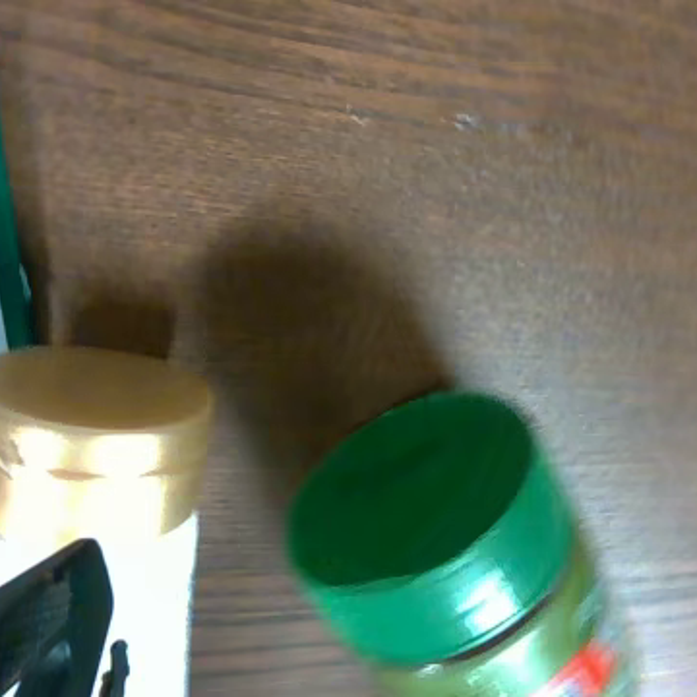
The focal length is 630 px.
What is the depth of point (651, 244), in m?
0.190
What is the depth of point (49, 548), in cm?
11.8
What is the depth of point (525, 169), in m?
0.171
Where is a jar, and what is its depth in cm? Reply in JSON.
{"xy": [442, 560], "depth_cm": 12.3}
